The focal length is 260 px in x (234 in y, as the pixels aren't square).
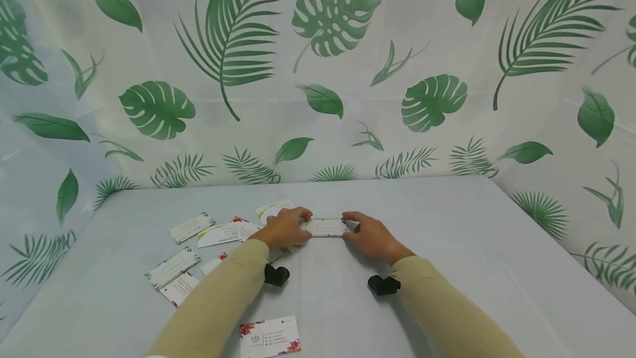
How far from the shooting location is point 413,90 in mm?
562

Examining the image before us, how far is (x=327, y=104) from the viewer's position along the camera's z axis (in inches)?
22.01

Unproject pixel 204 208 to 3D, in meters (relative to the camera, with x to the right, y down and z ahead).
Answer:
(-0.276, 0.079, 0.621)

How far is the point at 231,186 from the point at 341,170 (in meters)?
0.303

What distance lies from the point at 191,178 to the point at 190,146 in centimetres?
11.1

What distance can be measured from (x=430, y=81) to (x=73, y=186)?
0.765 m

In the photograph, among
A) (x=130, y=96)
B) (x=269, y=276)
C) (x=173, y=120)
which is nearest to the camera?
(x=269, y=276)

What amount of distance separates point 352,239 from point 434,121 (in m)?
0.358

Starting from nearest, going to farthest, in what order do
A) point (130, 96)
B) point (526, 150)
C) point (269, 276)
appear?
point (269, 276)
point (130, 96)
point (526, 150)

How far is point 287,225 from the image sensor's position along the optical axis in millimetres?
495

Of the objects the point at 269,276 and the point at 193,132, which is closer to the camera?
the point at 269,276

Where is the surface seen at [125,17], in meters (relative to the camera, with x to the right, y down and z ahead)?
(-0.329, -0.305, 0.419)

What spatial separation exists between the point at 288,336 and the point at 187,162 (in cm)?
48.4

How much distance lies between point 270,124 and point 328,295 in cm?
40.1

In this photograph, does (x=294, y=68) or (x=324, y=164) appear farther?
(x=324, y=164)

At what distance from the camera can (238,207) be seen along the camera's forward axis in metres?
0.625

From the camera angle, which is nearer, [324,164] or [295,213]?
[295,213]

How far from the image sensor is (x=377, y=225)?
500 mm

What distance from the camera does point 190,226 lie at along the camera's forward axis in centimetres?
57.3

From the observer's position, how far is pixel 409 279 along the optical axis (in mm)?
408

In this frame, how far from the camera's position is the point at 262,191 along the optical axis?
0.688m

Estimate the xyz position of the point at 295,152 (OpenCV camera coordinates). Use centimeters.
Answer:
(-5.6, -7.2, 64.9)

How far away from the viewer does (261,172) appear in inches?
27.31
